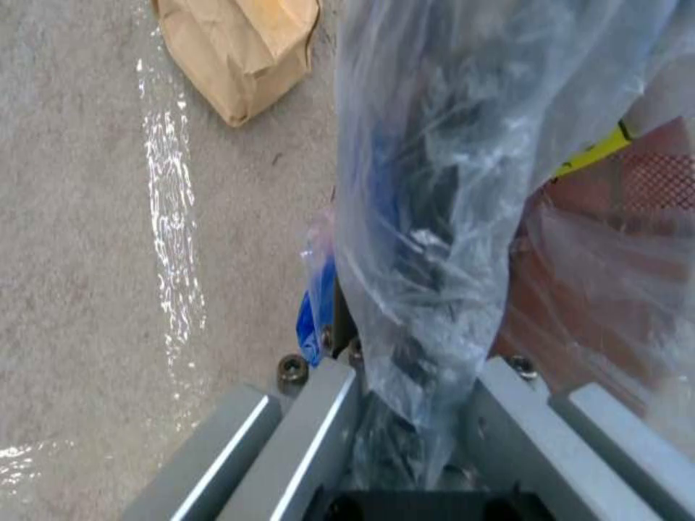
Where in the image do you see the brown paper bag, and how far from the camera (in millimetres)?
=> (239, 51), 306 mm
